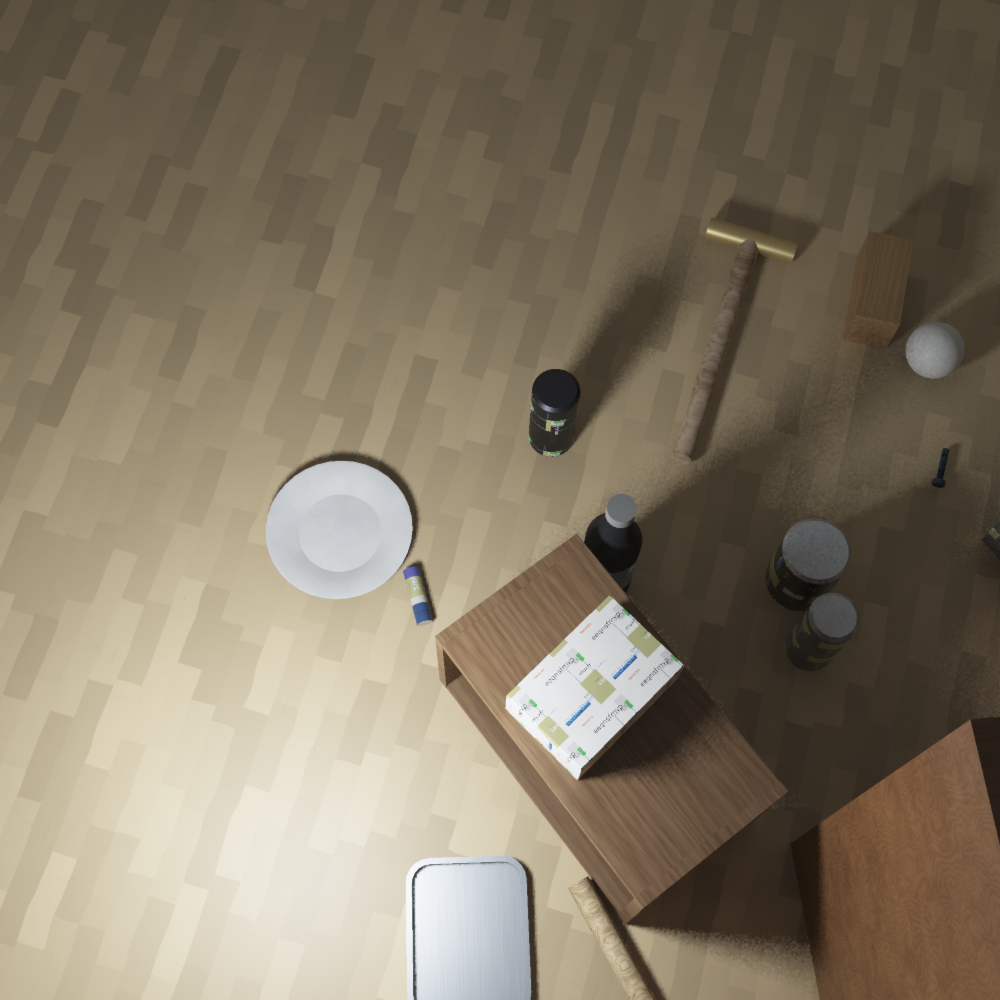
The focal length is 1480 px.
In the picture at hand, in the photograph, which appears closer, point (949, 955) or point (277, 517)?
point (949, 955)

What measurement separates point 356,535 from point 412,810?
1.042 feet

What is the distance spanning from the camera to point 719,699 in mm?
1631

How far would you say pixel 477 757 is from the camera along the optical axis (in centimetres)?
160.6

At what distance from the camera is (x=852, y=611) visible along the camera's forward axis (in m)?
1.53

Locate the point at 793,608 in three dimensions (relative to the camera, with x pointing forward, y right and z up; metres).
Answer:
(1.657, 0.328, -0.121)

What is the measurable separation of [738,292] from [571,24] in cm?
45.3

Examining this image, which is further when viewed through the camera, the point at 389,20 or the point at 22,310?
the point at 389,20

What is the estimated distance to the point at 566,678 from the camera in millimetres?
1392

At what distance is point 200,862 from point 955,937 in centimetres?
81.2

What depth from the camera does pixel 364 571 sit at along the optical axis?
1669mm

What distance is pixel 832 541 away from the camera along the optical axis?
1.58m

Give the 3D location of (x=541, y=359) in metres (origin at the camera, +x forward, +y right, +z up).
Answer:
(1.774, 0.050, 0.168)

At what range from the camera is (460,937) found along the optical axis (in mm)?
1536

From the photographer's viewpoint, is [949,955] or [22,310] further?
[22,310]

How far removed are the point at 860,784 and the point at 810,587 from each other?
0.730ft

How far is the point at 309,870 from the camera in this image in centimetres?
156.1

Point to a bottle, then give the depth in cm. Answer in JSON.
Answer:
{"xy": [616, 539], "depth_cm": 150.3}
